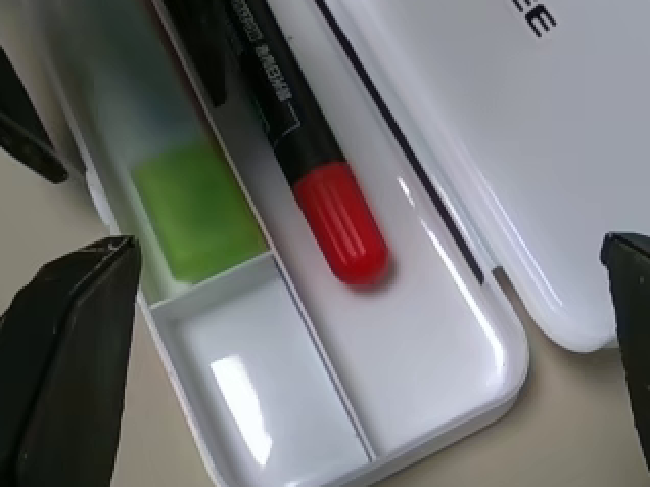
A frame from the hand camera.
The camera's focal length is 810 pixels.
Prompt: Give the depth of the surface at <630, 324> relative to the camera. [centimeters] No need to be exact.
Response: about 11 cm

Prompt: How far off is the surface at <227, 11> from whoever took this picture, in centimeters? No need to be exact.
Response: about 24 cm

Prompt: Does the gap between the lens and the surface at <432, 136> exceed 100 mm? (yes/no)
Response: yes

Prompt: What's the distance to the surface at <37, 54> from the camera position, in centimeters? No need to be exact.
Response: about 25 cm

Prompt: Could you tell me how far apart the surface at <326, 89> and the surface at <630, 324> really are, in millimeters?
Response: about 146 mm

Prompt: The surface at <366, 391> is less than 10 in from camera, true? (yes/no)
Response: yes

